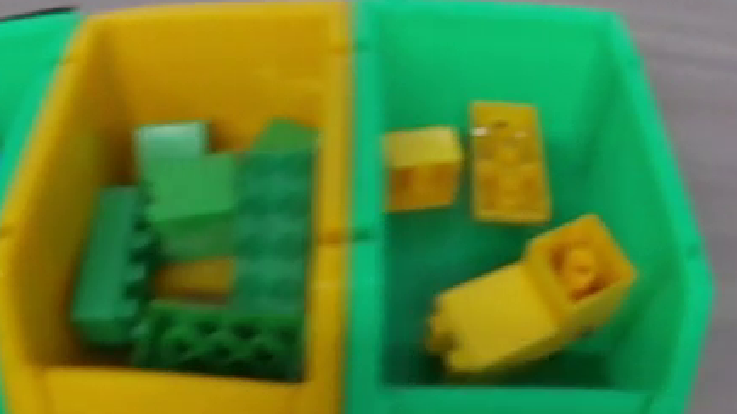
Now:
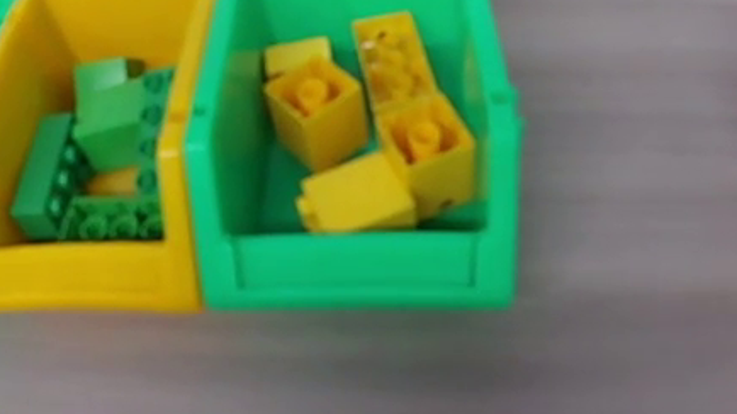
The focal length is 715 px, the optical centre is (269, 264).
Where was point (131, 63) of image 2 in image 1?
[212, 130]
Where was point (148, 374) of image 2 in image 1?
out of view
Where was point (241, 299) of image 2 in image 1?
out of view
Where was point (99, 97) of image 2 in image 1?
[172, 170]
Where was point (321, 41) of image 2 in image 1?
[447, 132]
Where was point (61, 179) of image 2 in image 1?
[134, 274]
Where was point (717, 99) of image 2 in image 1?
out of view
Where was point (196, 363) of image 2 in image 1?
out of view
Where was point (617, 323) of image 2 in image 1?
out of view
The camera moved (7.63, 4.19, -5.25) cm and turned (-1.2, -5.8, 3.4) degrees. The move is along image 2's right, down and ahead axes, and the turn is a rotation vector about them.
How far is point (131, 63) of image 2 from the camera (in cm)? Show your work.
Same point in image 1: (212, 130)
Lens distortion: too large to triangulate
Estimated depth ~ 37.8 cm
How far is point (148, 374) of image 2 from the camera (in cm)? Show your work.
Same point in image 1: out of view, so can't triangulate
Estimated depth ~ 30.7 cm
